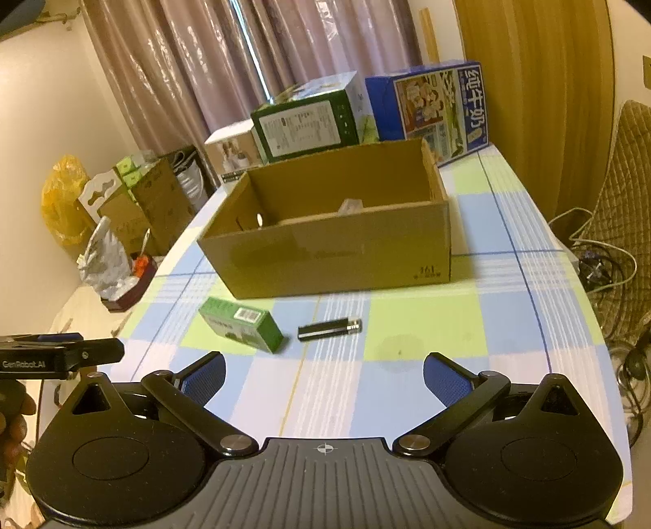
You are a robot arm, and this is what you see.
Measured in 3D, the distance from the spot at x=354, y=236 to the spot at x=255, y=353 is 200 millimetres.
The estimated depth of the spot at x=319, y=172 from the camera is 525 millimetres.
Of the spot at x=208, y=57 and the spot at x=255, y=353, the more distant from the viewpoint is the spot at x=208, y=57.
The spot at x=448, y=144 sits 587 millimetres from the camera.
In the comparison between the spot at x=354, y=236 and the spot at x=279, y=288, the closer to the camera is the spot at x=354, y=236.
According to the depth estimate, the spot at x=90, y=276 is 1023 millimetres from the camera.
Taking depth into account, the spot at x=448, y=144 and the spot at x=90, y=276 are 1379 millimetres apart.
